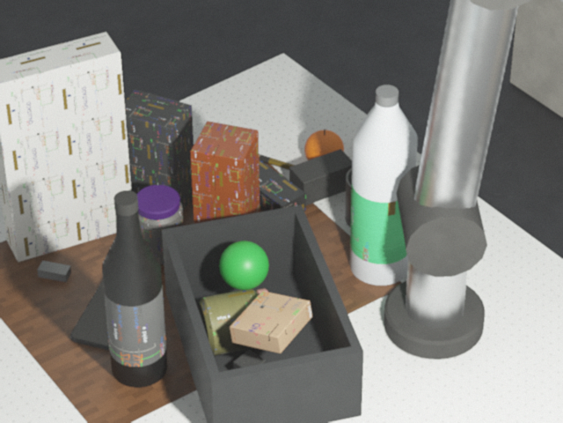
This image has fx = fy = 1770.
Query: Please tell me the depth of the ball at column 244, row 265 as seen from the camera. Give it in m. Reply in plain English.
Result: Looks like 2.38 m.
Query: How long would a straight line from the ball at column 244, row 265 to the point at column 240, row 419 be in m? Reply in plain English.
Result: Roughly 0.22 m in a straight line.
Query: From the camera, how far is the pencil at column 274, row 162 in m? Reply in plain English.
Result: 2.73 m, roughly.
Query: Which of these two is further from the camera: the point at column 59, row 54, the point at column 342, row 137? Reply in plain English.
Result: The point at column 342, row 137 is farther.
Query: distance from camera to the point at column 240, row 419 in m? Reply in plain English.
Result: Roughly 2.28 m from the viewpoint.
